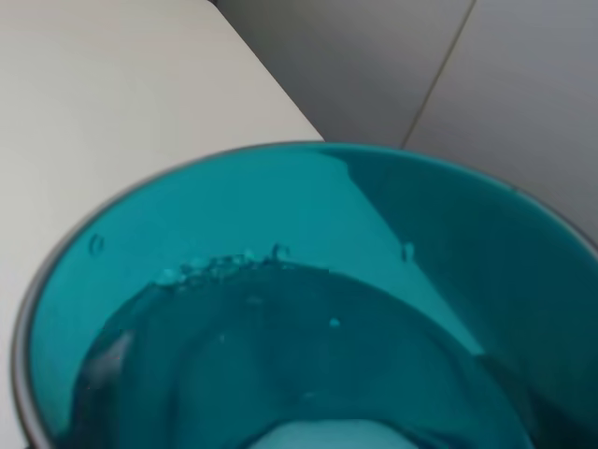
* **distance camera to the point at (x=261, y=86) (inches):** 17.2
* **the point at (x=572, y=36) depth (inches):** 14.3
* **the point at (x=405, y=116) distance from viewpoint (inches):** 18.9
* **which nearer the point at (x=532, y=76) vs the point at (x=378, y=142):** point at (x=532, y=76)
* **the point at (x=174, y=58) distance to camera (inches):** 16.9
* **distance camera to the point at (x=543, y=181) (inches):** 16.0
